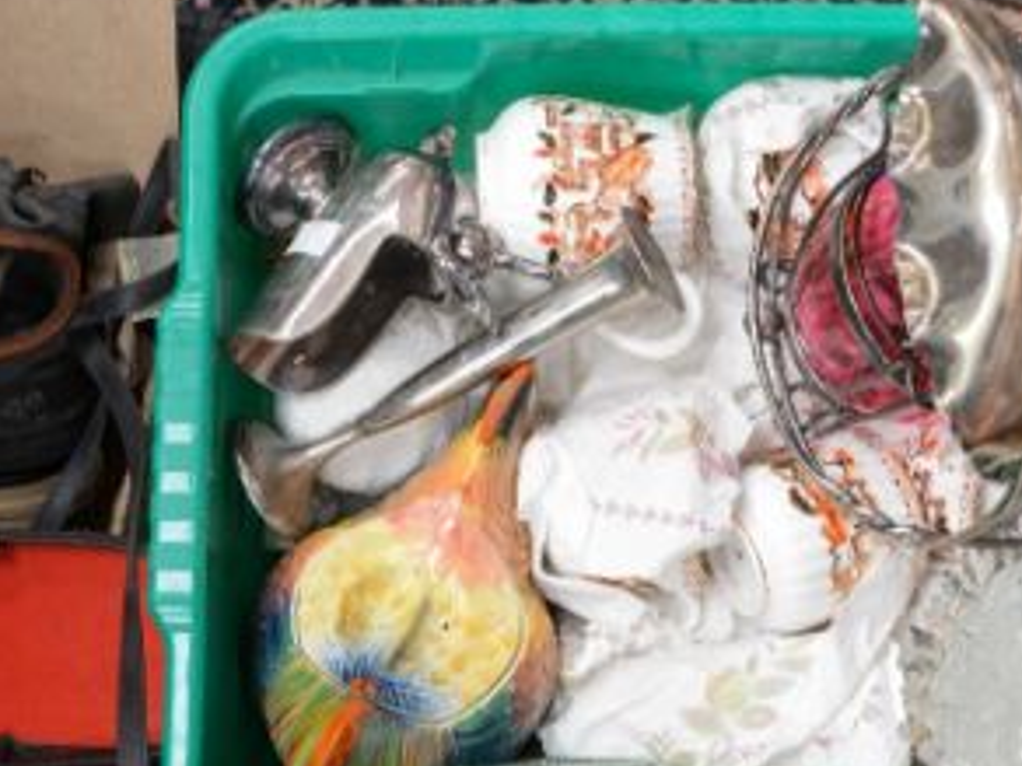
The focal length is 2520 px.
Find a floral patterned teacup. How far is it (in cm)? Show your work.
Location: (589, 197)
Opposite edges: (512, 106), (701, 323)
Span in the image = √((701 - 512)² + (323 - 106)²) = 288 px
Real span ≈ 11.2 cm
Distance = focal length · real span / span in the image = 2520 · 11.2 / 288 = 98.0 cm
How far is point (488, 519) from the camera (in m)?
0.976
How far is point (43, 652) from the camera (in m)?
1.086
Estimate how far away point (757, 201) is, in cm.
99.5
